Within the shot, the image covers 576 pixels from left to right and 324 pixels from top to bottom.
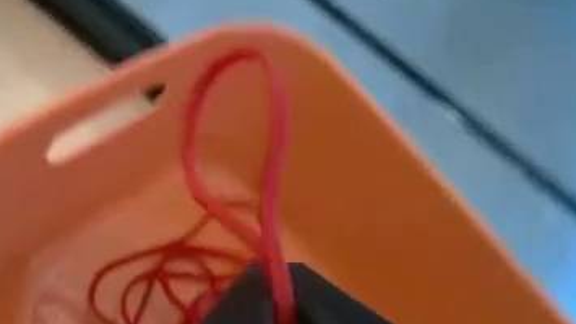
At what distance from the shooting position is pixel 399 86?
1.69 metres

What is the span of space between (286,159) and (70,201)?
86 millimetres

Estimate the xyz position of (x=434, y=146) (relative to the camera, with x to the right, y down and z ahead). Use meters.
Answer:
(0.423, -0.042, 1.635)

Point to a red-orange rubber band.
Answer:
(260, 156)

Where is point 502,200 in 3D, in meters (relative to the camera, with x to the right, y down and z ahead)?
(0.630, 0.118, 1.661)

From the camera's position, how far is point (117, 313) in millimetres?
194

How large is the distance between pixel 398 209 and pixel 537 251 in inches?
63.13

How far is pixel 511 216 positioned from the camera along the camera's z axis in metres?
1.65

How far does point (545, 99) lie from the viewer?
199.7 cm

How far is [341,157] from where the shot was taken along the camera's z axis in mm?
205

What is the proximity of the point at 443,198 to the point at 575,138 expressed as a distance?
2.01 m

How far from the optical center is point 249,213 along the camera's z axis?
23.7 centimetres

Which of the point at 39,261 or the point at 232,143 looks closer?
the point at 39,261

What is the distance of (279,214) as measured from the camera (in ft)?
0.77

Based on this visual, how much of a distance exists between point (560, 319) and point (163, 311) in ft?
0.46

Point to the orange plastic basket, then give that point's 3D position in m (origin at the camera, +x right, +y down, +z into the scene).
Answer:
(414, 237), at (0.046, 0.028, 0.202)

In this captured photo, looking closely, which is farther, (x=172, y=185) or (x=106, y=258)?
(x=172, y=185)

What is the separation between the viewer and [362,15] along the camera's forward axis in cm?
177.3

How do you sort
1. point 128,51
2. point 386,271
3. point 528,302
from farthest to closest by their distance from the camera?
point 128,51
point 386,271
point 528,302
